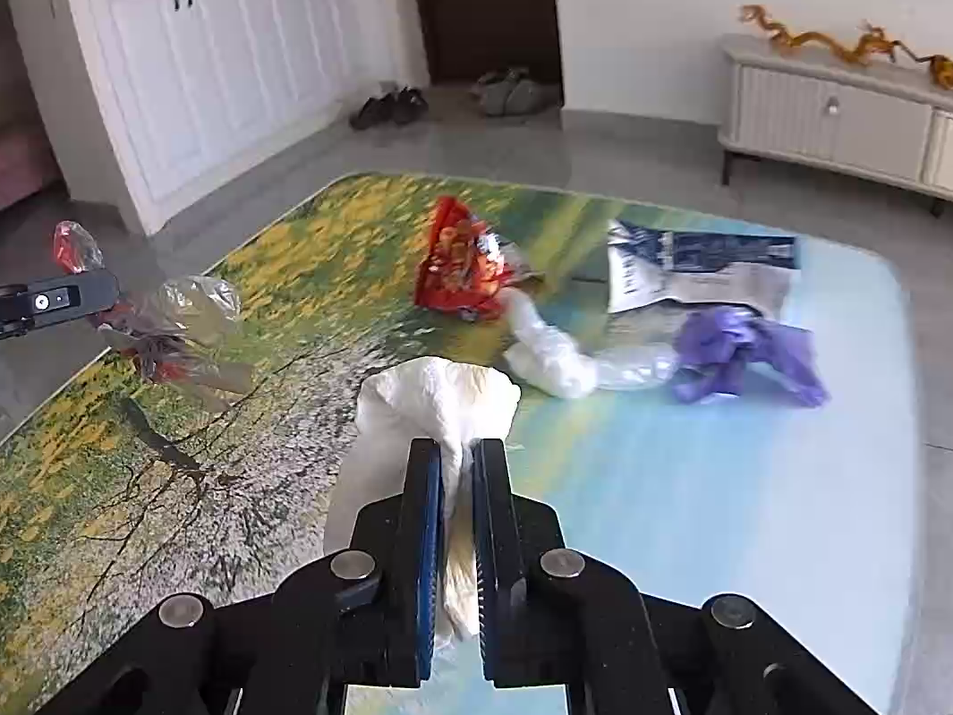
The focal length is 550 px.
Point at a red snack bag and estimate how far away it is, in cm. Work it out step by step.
Pixel: (457, 264)
Edge pixels: (457, 314), (479, 220)
Span in pixels = sqrt((479 - 457)^2 + (314 - 220)^2) = 97 px
True span: about 6.4 cm
Depth = focal length * true span / span in pixels = 550 * 6.4 / 97 = 36.3 cm
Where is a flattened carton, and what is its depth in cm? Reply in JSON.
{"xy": [694, 273], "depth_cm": 32.0}
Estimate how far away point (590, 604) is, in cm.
6.4
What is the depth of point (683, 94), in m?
1.62
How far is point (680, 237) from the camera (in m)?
0.34
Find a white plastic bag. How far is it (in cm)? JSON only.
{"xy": [565, 353], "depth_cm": 28.9}
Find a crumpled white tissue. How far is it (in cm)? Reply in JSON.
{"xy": [435, 398], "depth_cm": 13.3}
